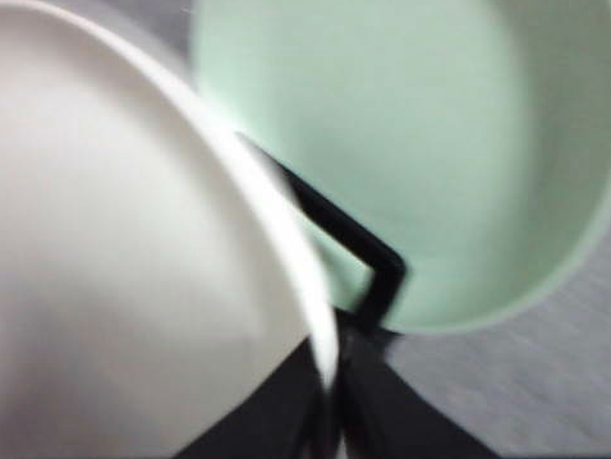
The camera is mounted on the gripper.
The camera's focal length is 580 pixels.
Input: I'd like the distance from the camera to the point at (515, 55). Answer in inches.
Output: 8.2 inches
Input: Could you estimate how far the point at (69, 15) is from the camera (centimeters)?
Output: 15.2 centimeters
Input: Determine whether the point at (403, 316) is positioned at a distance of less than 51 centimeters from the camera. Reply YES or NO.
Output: YES
